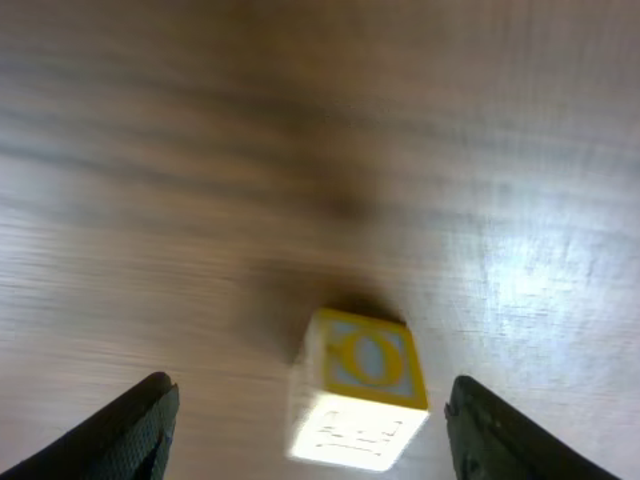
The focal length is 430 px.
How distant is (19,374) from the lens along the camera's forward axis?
14.3 centimetres

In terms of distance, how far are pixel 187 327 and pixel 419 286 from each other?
70 millimetres

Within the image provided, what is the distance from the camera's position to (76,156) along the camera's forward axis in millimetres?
100

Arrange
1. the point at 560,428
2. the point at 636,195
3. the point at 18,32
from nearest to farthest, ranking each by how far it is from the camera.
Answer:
the point at 18,32 → the point at 636,195 → the point at 560,428

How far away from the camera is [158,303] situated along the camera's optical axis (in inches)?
4.93

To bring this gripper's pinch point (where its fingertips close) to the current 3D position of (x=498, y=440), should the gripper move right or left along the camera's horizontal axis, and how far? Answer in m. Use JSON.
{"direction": "right", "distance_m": 0.032}

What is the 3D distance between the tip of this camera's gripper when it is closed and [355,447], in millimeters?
29

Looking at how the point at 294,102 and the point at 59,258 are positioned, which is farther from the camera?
the point at 59,258

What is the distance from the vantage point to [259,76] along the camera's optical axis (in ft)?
0.297

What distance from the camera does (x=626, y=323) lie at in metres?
0.130

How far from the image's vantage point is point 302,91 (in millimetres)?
92

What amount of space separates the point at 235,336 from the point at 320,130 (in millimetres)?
70

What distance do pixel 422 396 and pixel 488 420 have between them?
35 mm

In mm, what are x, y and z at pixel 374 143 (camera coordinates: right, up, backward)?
(12, 22, -99)

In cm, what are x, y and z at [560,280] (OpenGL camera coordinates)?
(6.7, -1.1, -12.1)

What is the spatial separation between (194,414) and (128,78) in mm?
116

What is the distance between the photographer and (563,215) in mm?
109

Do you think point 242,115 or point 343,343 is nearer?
point 242,115

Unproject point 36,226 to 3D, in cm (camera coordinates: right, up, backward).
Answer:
(-7.4, 0.4, -11.0)

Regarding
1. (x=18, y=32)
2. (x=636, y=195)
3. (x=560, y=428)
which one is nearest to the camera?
(x=18, y=32)

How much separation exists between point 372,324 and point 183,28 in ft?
0.288

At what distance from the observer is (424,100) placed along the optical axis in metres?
0.093

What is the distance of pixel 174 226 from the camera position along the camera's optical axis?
0.362 ft

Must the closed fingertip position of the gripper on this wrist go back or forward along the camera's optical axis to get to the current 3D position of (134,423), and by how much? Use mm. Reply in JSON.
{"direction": "back", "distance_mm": 22}

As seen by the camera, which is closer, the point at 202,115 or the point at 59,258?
the point at 202,115

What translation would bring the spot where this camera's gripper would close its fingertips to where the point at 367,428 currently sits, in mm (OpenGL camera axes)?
(14, -13, -14)

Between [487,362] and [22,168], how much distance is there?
14.2cm
